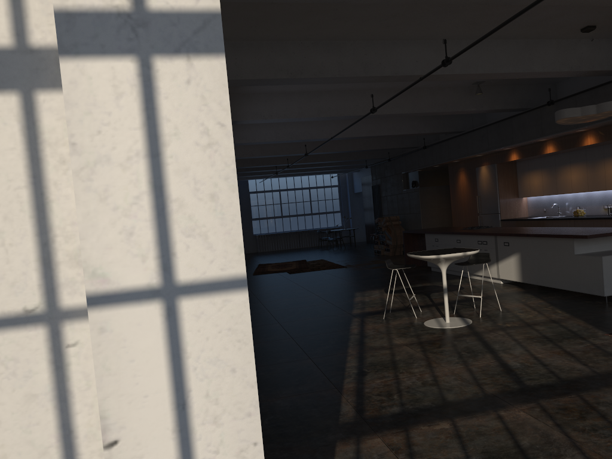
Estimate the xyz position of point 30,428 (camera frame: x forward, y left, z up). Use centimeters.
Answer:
(143, 80, -51)

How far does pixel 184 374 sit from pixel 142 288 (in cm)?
25

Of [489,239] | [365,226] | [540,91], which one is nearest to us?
[489,239]

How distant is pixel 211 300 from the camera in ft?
4.61

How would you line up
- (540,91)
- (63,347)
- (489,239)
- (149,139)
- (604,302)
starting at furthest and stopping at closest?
(540,91)
(489,239)
(604,302)
(63,347)
(149,139)

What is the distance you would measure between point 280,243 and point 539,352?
2132cm

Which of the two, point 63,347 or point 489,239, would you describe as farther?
point 489,239

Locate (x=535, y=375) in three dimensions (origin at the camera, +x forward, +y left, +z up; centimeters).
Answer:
(465, -182, -118)

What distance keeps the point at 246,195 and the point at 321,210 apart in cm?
388

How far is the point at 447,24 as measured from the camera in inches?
281

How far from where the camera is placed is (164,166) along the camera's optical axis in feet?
4.48

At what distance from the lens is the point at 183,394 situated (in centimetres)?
139

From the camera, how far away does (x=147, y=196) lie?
1.36 m

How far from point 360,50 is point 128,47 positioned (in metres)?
6.60

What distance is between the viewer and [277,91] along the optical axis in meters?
10.0

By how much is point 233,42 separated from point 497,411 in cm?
560

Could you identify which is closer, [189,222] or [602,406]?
[189,222]

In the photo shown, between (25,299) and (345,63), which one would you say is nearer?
(25,299)

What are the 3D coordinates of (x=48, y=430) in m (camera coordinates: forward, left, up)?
(1.44, 0.76, -0.51)

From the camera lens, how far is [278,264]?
17.8 m

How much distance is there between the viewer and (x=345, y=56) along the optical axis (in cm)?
743

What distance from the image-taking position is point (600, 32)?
8131 mm

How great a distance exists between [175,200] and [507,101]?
11.2 m
